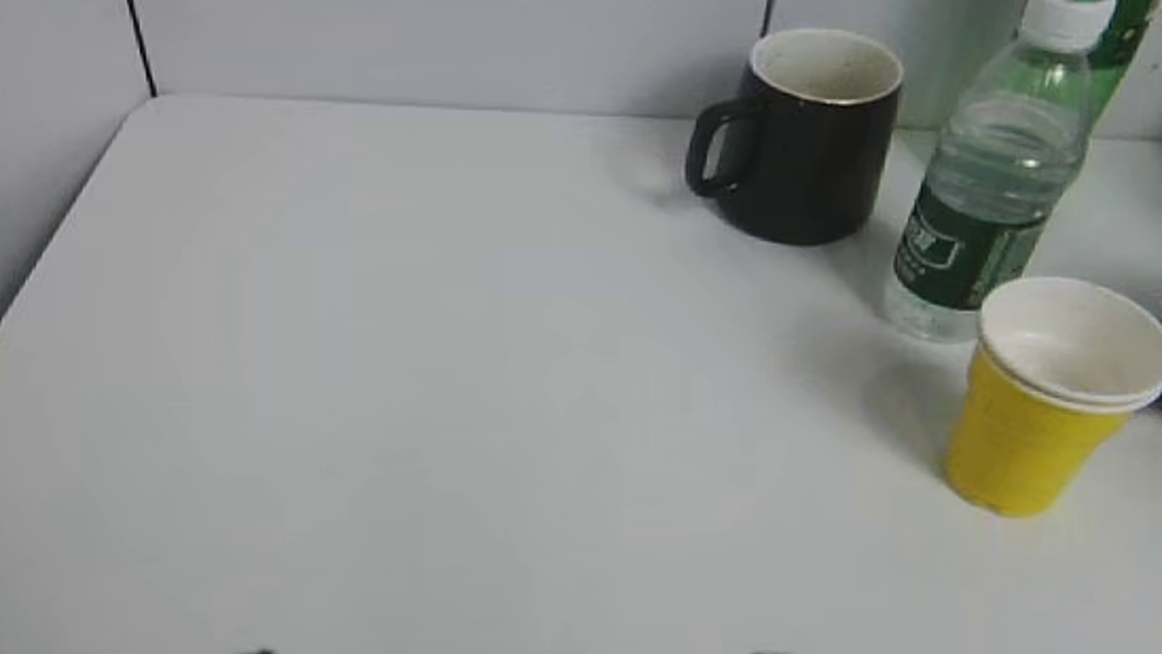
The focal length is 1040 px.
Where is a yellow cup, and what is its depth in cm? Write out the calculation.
Location: (1048, 394)
Opposite edges: (1031, 516), (1085, 283)
Apparent span = √((1085 − 1031)² + (516 − 283)²) = 239 px
Actual span ≈ 9.9 cm
Distance = focal length × actual span ÷ apparent span = 1040 × 9.9 ÷ 239 = 43.1 cm
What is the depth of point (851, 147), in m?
0.544
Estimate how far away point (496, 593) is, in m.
0.418
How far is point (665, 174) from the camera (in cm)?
62.8
